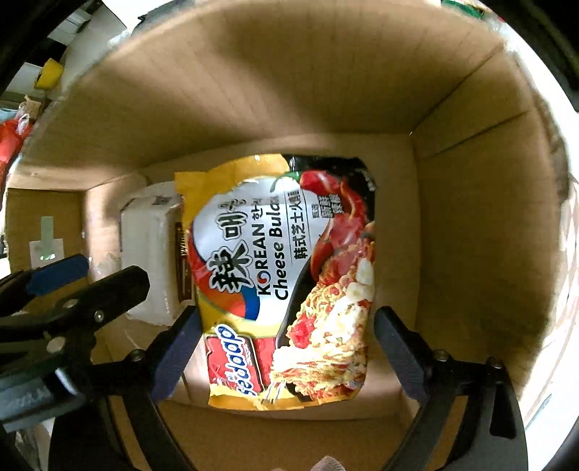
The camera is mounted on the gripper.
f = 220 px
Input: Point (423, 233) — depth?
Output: Looks like 139 mm.
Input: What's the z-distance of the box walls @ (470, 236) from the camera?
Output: Its depth is about 87 mm.
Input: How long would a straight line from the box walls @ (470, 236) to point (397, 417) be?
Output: It comes to 199 mm.
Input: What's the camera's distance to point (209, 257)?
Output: It's roughly 124 mm from the lens.
